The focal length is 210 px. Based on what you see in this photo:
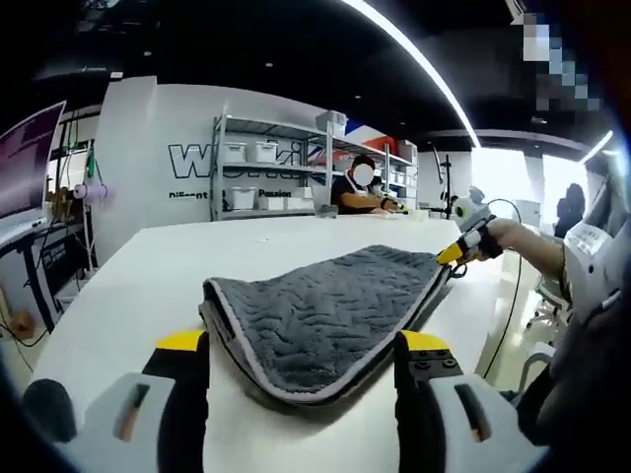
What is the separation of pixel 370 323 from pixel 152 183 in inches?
108.19

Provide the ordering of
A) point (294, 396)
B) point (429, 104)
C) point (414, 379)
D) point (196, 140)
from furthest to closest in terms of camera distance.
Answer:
1. point (429, 104)
2. point (196, 140)
3. point (294, 396)
4. point (414, 379)

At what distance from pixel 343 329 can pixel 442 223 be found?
4.867ft

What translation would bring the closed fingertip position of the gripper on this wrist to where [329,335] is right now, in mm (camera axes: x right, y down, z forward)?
(17, 27, 29)

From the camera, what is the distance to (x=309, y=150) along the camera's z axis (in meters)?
3.199

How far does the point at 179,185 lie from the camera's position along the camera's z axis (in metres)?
2.170

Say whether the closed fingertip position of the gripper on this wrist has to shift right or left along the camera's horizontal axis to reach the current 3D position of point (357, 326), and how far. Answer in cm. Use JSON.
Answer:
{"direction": "right", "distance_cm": 4.3}

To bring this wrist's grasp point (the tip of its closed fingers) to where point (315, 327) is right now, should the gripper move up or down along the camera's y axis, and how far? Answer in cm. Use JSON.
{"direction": "down", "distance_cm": 2.3}

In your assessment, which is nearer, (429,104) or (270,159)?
(270,159)

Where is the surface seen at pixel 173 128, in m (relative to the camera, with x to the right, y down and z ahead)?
(-1.749, -1.394, 1.919)

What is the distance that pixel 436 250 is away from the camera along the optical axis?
1.809ft

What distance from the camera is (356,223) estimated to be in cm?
108.1

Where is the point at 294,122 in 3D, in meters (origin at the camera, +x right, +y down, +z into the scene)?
(-0.276, -1.879, 2.986)

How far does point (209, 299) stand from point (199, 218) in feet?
8.608

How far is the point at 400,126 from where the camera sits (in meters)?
4.180

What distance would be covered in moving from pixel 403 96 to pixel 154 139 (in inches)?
156.81

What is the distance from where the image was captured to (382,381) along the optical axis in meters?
0.136

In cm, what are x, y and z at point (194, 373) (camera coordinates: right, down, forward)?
(-5.0, 5.7, 6.4)

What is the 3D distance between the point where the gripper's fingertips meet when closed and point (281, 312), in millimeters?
56

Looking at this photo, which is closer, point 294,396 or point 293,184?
point 294,396

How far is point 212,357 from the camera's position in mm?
157

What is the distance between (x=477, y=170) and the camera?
4.359 metres

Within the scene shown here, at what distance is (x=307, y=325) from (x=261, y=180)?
2.930 m

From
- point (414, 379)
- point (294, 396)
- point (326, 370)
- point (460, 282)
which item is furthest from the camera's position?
point (460, 282)

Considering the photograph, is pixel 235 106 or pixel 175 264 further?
pixel 235 106

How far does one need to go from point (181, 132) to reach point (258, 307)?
2.822 metres

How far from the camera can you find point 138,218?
185.9 centimetres
